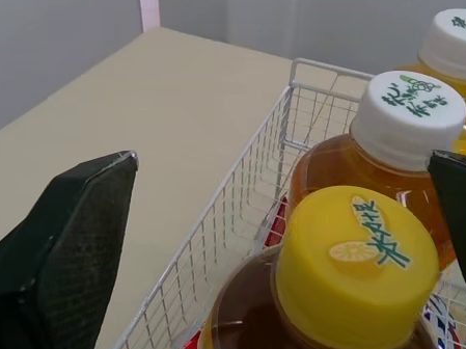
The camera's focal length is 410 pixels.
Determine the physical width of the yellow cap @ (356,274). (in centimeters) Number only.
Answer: 2.6
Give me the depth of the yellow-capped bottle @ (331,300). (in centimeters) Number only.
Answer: 7.0
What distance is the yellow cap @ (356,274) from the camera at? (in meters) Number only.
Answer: 0.070
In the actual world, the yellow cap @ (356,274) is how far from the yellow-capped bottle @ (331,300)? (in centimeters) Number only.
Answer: 0.6
